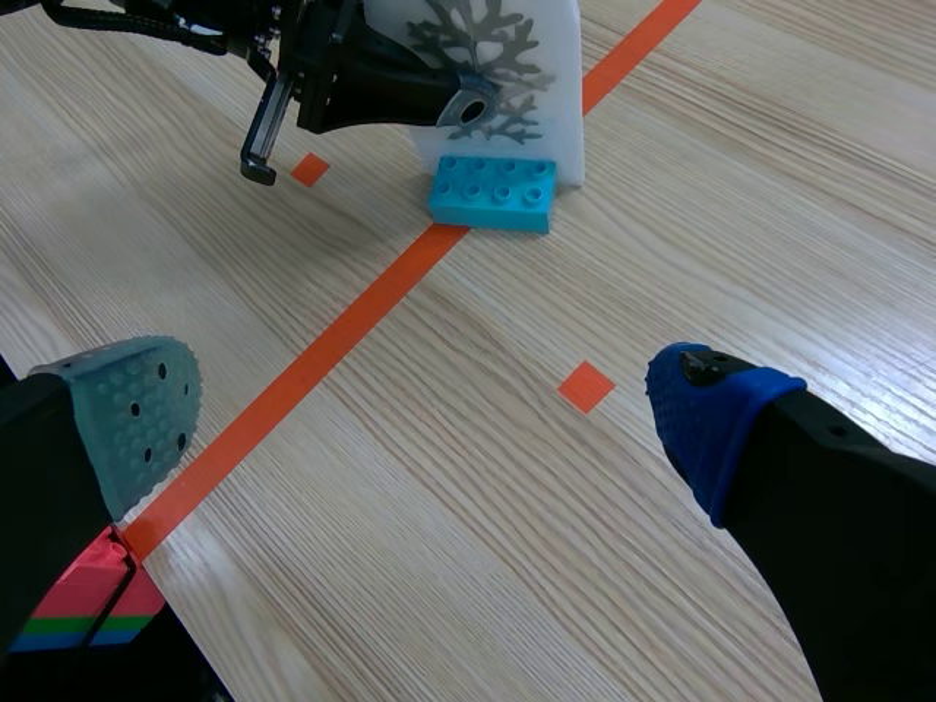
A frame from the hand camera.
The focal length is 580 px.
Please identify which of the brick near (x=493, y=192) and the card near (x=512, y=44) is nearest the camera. the card
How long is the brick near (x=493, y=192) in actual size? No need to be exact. 7 centimeters
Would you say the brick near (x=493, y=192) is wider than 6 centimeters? no
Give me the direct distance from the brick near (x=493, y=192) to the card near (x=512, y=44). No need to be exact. 8 centimeters
